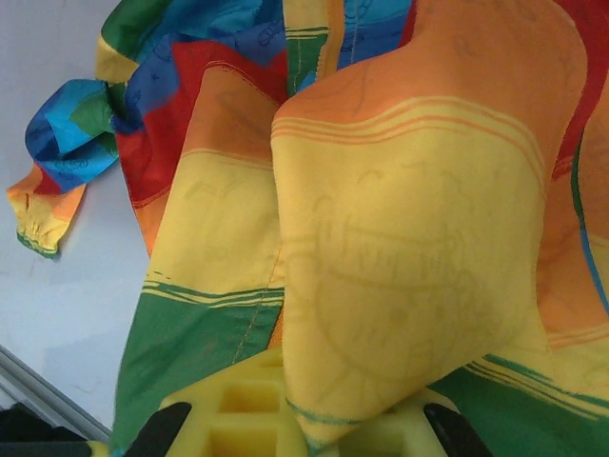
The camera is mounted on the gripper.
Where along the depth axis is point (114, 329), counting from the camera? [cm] 37.0 cm
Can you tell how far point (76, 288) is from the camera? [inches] 16.2 in
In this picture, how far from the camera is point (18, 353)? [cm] 49.5 cm
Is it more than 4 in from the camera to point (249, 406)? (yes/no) no
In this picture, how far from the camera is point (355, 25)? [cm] 20.3 cm
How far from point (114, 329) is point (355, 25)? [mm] 346 mm
